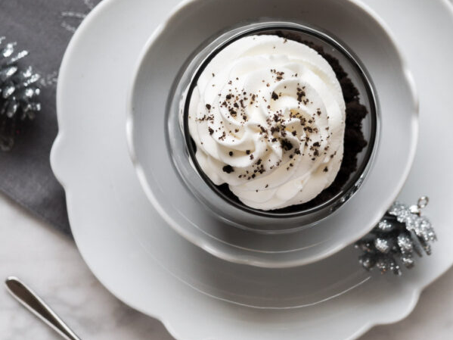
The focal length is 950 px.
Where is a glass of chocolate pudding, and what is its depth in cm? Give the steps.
Location: (271, 125)
Edges: (169, 147), (376, 102)
Span in the image = √((376 - 169)² + (147 - 102)²) = 212 px
Real span ≈ 9.3 cm
Distance from the camera = focal length · real span / span in the image = 950 · 9.3 / 212 = 41.7 cm
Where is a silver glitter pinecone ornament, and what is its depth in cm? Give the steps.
Location: (397, 238)
Edges: (364, 268), (428, 201)
Span in the image = √((428 - 364)² + (268 - 201)²) = 93 px
Real span ≈ 4.3 cm
Distance from the camera = focal length · real span / span in the image = 950 · 4.3 / 93 = 43.9 cm
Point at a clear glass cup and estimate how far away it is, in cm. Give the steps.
Location: (221, 192)
Edges: (183, 180), (367, 76)
Span in the image = √((367 - 183)² + (180 - 76)²) = 211 px
Real span ≈ 9.8 cm
Distance from the camera = focal length · real span / span in the image = 950 · 9.8 / 211 = 44.1 cm
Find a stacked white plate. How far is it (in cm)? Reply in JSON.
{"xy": [234, 281], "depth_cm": 45.9}
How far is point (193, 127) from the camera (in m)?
0.425
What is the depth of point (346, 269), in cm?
45.7
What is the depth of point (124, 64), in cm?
45.6
